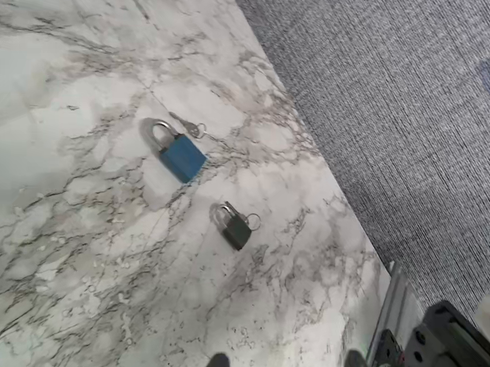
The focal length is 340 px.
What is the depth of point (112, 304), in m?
0.263
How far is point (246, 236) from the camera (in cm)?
40.1
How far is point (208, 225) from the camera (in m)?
0.377
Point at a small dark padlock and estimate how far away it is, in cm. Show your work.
Pixel: (235, 227)
Edge pixels: (215, 203), (247, 241)
Size in pixels = √((247 − 215)² + (241 − 203)²) = 50 px
Real size ≈ 5.5 cm
Distance = focal length × real size / size in pixels = 340 × 5.5 / 50 = 37.4 cm
